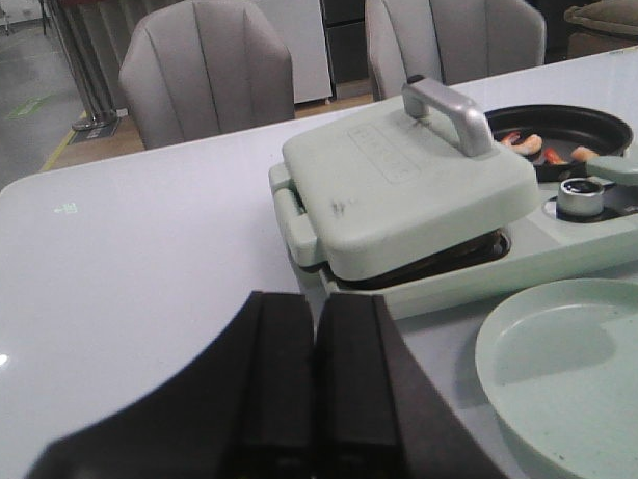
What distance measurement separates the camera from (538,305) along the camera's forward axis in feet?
1.317

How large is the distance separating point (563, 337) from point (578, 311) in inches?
1.24

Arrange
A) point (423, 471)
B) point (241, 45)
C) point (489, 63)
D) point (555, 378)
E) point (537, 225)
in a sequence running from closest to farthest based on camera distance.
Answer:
point (423, 471)
point (555, 378)
point (537, 225)
point (489, 63)
point (241, 45)

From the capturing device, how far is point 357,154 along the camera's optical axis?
46.1 cm

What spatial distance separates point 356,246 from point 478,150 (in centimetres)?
12.6

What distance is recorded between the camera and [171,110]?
153.0 cm

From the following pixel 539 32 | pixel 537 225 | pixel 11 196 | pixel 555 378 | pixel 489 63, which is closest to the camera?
pixel 555 378

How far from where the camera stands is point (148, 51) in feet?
4.726

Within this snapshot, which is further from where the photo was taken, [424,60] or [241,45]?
[241,45]

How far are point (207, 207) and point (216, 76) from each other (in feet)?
3.264

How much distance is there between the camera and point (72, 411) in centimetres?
40.0

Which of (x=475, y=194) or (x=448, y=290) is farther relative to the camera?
(x=448, y=290)

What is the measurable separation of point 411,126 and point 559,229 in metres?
0.157

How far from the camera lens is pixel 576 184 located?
419 mm

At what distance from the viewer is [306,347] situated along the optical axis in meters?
0.095

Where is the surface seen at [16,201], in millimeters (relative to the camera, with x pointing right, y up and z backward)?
(-457, 58, -773)

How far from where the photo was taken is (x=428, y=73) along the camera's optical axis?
1380 millimetres

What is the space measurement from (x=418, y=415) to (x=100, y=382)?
40.3cm

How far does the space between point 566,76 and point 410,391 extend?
977 mm

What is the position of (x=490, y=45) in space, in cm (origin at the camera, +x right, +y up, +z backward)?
(46.6, 52.7, -136.6)

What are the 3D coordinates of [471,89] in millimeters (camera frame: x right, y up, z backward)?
(277, 273, -921)

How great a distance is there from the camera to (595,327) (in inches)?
15.11

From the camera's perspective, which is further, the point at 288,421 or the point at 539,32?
the point at 539,32
